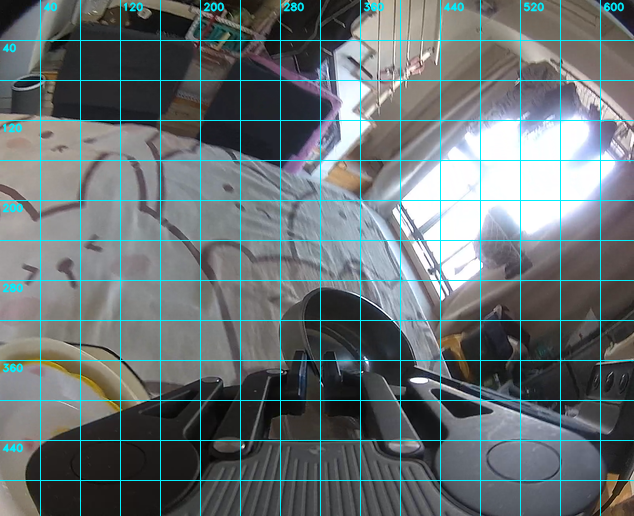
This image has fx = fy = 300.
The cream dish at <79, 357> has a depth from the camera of 0.5 feet.
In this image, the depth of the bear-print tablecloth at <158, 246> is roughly 1.1 feet.
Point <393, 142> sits 9.2 feet from the camera.
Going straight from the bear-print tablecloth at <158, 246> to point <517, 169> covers 8.7 feet.
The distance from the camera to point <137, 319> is 0.9 feet.
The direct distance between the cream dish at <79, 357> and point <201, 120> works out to 6.7 feet.
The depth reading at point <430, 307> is 8.1 feet.
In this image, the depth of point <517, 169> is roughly 6.3 feet.
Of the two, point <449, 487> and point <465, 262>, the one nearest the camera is point <449, 487>.
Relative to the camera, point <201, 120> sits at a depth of 5.5 feet.
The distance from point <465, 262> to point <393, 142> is 4.9 feet.
